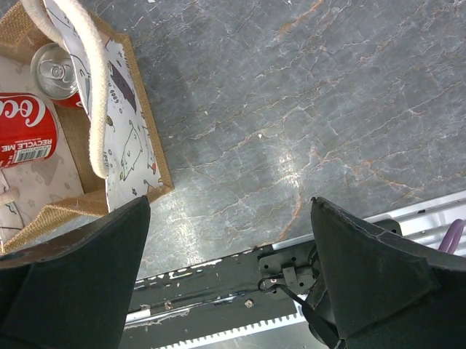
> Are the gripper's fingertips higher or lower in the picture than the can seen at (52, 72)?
lower
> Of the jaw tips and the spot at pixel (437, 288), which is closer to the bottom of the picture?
the spot at pixel (437, 288)
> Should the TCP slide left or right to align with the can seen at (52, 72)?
left
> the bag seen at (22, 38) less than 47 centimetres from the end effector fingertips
yes
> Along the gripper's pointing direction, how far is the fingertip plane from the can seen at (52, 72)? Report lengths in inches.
around 6.8 inches
